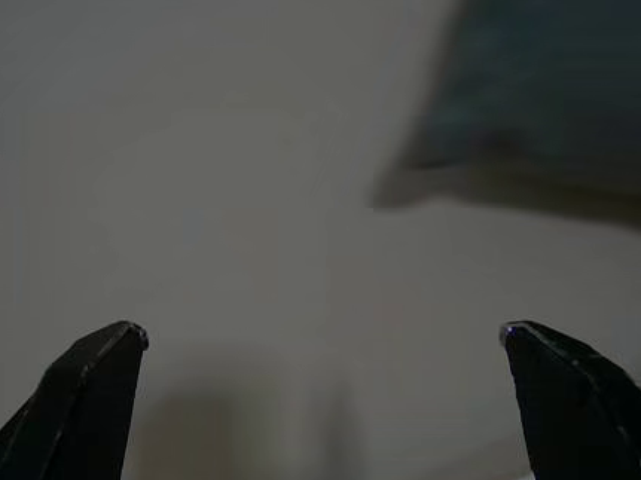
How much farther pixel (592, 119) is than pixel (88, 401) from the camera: 14.3 cm.
